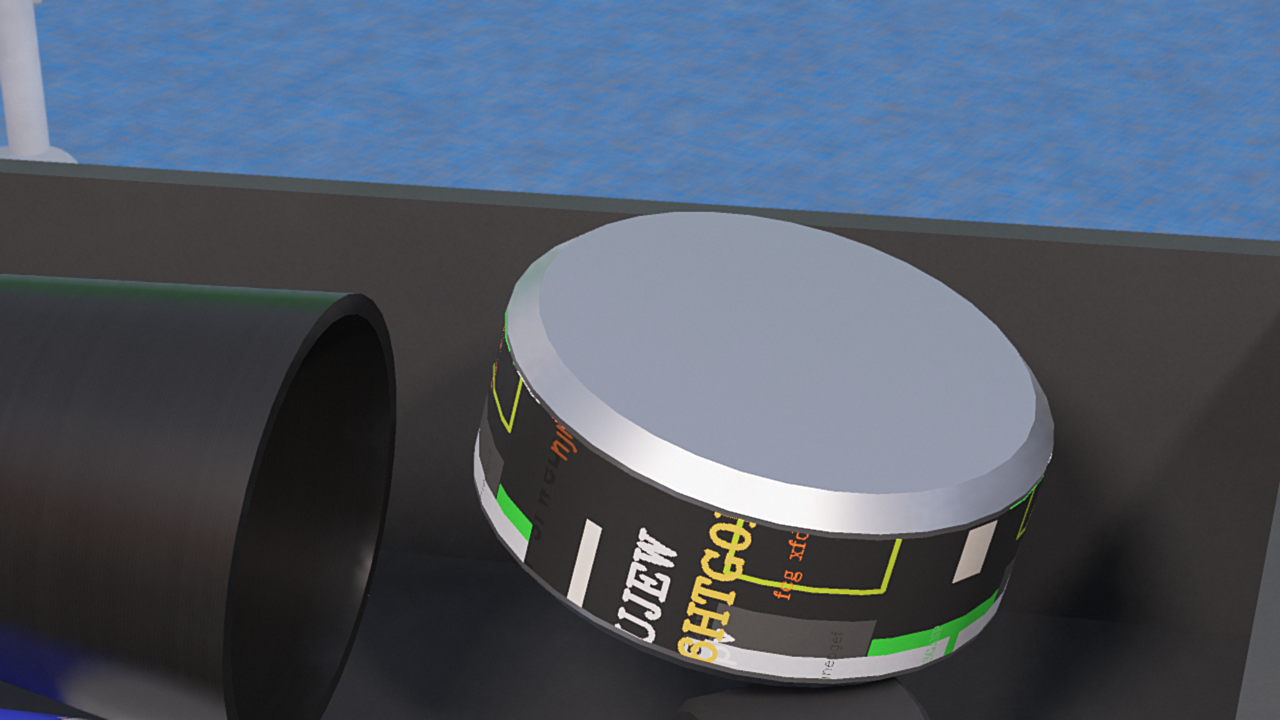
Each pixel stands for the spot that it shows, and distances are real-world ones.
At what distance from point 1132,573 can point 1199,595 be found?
0.040 ft

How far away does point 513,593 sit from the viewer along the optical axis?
558mm

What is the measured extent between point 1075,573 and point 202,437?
0.641 ft

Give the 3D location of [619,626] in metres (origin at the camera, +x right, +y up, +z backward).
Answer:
(-0.003, -0.038, -0.436)

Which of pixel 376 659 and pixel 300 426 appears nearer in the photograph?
pixel 300 426

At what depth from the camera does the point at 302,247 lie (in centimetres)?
55.4

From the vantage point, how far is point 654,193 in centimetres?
333.3

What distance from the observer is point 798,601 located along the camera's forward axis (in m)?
0.428

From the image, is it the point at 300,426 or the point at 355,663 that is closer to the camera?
the point at 300,426

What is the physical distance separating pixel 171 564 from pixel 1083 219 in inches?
113.09

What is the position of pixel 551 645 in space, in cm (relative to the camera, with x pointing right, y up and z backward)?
(-1.6, -5.1, -53.9)

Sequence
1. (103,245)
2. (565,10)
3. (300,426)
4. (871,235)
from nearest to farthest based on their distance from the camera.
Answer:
(300,426)
(871,235)
(103,245)
(565,10)

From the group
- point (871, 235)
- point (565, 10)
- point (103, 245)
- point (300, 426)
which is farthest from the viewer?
point (565, 10)

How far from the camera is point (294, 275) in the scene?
557 millimetres

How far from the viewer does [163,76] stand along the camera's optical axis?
378.2 cm

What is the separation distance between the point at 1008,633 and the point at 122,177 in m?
0.183

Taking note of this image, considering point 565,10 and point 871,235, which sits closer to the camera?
point 871,235

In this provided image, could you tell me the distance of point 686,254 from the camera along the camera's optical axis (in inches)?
18.58

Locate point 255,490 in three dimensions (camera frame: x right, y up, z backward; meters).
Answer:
(-0.059, -0.020, -0.462)

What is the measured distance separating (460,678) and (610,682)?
0.087 ft

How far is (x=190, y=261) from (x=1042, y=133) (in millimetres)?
2972

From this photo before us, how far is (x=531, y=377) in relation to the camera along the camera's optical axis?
0.438 metres

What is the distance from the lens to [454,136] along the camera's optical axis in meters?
3.533
